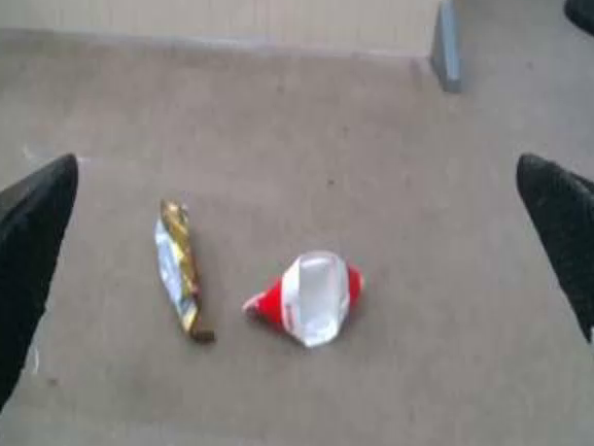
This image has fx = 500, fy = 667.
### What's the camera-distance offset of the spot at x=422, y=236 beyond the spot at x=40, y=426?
0.268 meters

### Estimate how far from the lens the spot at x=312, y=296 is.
0.661 meters

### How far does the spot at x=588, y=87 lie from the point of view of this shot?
1.215 meters

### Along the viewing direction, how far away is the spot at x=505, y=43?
1.361 meters

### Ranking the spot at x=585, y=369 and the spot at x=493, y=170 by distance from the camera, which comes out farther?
the spot at x=493, y=170

